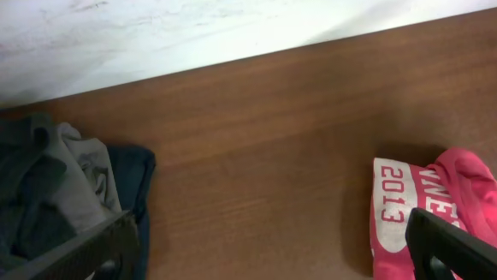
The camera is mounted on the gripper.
Q: how far from the T-shirt at (x=445, y=199) are the gripper tips right now
A: 35.4 cm
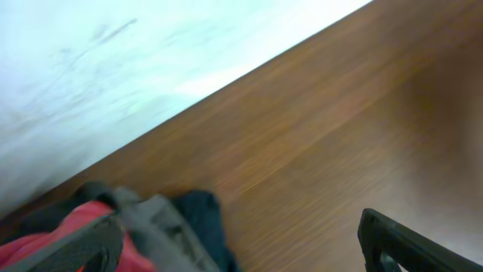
Q: how far from the grey garment at (x=161, y=226) are the gripper tips right now
A: 17.4 cm
